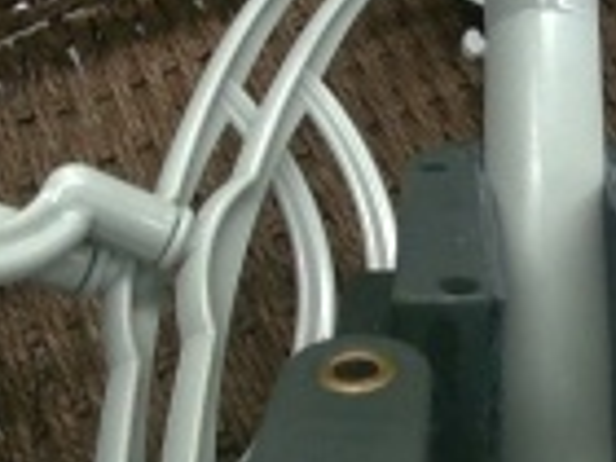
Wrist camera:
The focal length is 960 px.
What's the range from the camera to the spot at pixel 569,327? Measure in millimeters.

The depth is 94 mm.

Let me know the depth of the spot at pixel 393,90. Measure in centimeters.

Somewhere near 31.4 cm.

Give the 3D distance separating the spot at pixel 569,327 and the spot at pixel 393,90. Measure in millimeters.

roughly 227 mm

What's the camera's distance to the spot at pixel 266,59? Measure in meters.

Maybe 0.325 m.

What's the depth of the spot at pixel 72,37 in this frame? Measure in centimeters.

About 33.6 cm.

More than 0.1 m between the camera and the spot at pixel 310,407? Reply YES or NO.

NO

